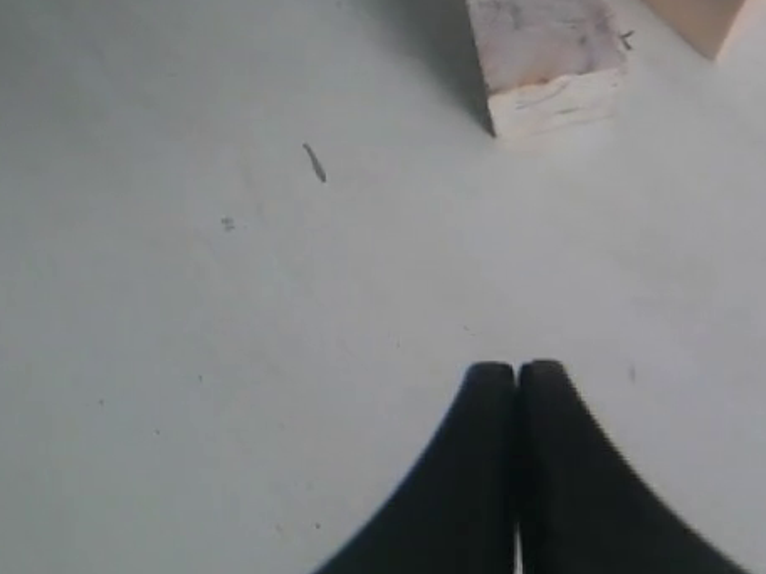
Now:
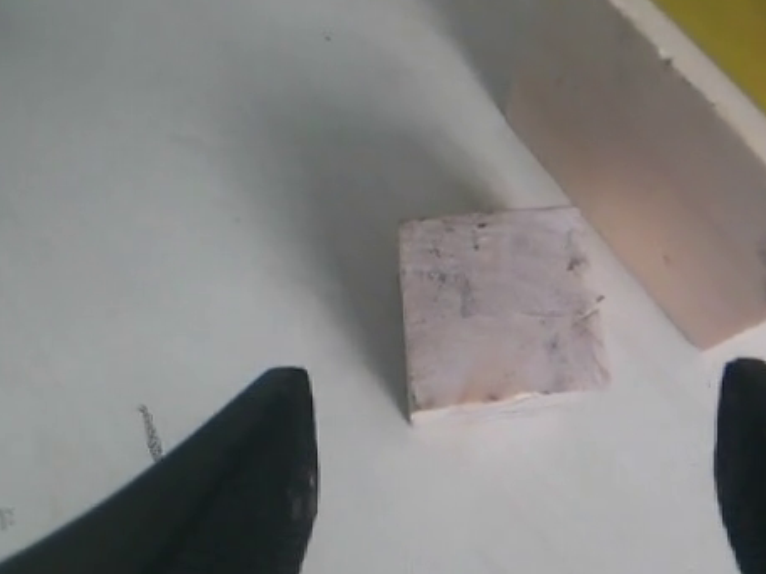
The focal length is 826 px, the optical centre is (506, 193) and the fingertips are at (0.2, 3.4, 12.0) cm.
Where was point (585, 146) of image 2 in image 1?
out of view
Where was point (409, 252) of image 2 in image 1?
out of view
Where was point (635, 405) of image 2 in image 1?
[663, 108]
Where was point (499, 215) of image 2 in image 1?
out of view
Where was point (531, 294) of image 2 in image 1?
[563, 8]
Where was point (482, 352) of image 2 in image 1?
[532, 51]
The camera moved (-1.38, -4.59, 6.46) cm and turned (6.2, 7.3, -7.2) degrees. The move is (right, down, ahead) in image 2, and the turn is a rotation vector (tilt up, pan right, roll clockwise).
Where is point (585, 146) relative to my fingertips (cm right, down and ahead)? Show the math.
Same point in image 1: out of view, so can't triangulate
Depth by eye ≈ 19.4 cm
Right of the camera = (x - centre x) * depth / focal length = (585 - 506) * 19.4 / 826 = 1.9 cm
Down from the camera = (y - centre y) * depth / focal length = (146 - 193) * 19.4 / 826 = -1.1 cm
Offset = (right, down, depth) - fingertips = (1.9, -1.1, 19.4) - (0.2, 3.4, 12.0) = (1.7, -4.5, 7.4) cm
Between the fingers? no
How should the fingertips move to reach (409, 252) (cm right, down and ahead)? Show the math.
Same point in image 1: out of view, so can't triangulate
Depth by eye ≈ 16.8 cm
Right of the camera = (x - centre x) * depth / focal length = (409 - 506) * 16.8 / 826 = -2.0 cm
Down from the camera = (y - centre y) * depth / focal length = (252 - 193) * 16.8 / 826 = 1.2 cm
Offset = (right, down, depth) - fingertips = (-2.0, 1.2, 16.8) - (0.2, 3.4, 12.0) = (-2.2, -2.2, 4.8) cm
Between the fingers? no
